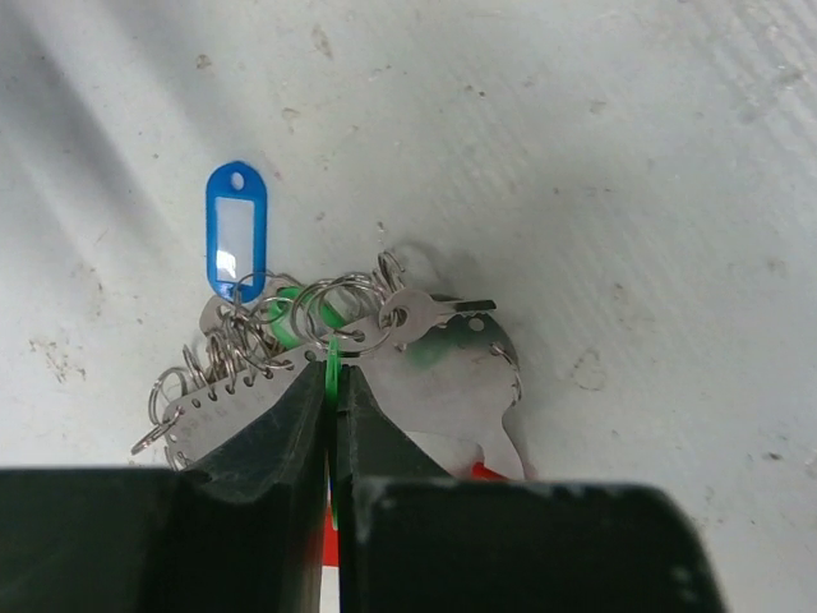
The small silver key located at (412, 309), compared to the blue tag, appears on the right side in the image.
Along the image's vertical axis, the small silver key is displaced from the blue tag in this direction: down.
